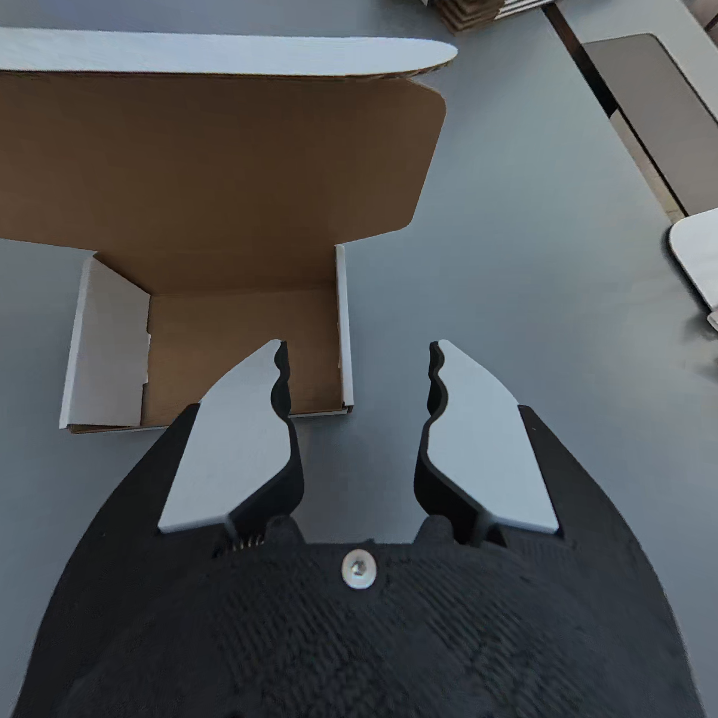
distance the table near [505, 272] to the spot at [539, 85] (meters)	0.226
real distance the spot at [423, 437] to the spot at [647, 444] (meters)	0.251
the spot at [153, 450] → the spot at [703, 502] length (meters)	0.343
